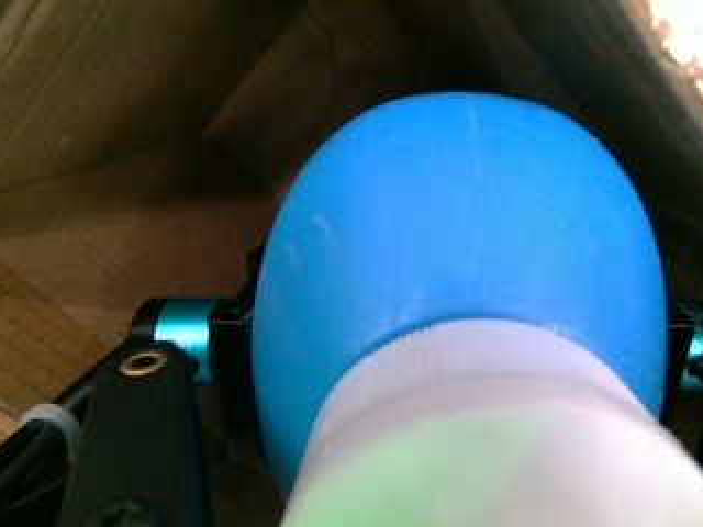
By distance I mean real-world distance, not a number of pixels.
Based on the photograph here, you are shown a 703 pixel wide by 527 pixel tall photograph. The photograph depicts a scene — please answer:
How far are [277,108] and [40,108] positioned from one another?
0.13 meters

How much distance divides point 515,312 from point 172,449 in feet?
0.16

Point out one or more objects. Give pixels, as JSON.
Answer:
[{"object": "blue bottle", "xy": [458, 253]}]

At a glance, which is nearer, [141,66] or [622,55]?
[622,55]

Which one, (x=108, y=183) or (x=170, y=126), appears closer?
(x=108, y=183)

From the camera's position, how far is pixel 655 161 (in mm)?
70

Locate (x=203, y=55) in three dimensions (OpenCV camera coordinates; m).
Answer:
(-0.042, -0.059, 0.138)

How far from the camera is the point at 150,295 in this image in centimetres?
11.1

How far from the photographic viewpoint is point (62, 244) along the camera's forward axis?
0.330ft

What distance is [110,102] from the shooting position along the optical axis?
0.353 ft

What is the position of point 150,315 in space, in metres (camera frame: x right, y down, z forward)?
(-0.035, 0.009, 0.087)

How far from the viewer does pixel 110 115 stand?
0.11m

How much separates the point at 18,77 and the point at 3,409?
0.158 ft

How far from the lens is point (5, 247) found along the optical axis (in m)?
0.09

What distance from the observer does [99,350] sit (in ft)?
0.27

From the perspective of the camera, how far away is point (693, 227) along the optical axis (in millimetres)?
77

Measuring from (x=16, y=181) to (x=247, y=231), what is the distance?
0.272 ft

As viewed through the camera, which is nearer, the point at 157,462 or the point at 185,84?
the point at 157,462
